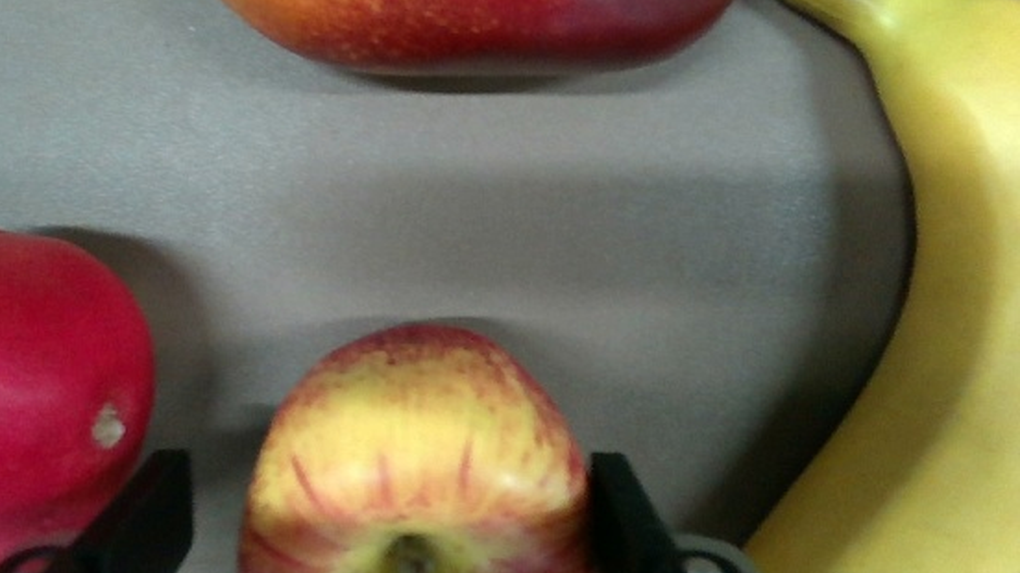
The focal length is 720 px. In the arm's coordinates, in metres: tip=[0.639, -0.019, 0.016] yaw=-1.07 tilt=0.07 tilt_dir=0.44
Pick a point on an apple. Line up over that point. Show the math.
Apple: at (412, 514)
Where the gripper would land: (389, 496)
Offset right in the picture ≈ 0.007 m
Offset up in the picture ≈ 0.015 m (as if seen from straight overhead; perspective puts the point's pixel below the landing spot)
Picture right, in the arm's axes = (cos(yaw), sin(yaw)) = (cos(-1.07), sin(-1.07)) = (0.480, -0.877)
Picture up, in the arm's axes = (-sin(yaw), cos(yaw)) = (0.877, 0.480)
Move = offset right × picture right + offset up × picture up = 0.007 × (0.480, -0.877) + 0.015 × (0.877, 0.480) = (0.017, 0.001) m
Goal = tip + move = (0.639, -0.019) + (0.017, 0.001) = (0.656, -0.018) m
Distance to move = √(0.017² + 0.001²) = 0.017 m
Lined up before the move (within 0.02 m)? 0.017 < 0.02, so yes
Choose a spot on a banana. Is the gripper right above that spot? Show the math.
Banana: at (928, 331)
Where the gripper would land: (389, 496)
Offset right in the picture ≈ 0.126 m
Offset up in the picture ≈ 0.036 m
Picture right, in the arm's axes = (cos(yaw), sin(yaw)) = (cos(-1.07), sin(-1.07)) = (0.480, -0.877)
Picture up, in the arm's axes = (-sin(yaw), cos(yaw)) = (0.877, 0.480)
Move = offset right × picture right + offset up × picture up = 0.126 × (0.480, -0.877) + 0.036 × (0.877, 0.480) = (0.092, -0.093) m
Goal = tip + move = (0.639, -0.019) + (0.092, -0.093) = (0.731, -0.112) m
Distance to move = √(0.092² + (-0.093)²) = 0.131 m
Lined up (within 0.02 m)? 0.131 ≥ 0.02, so no
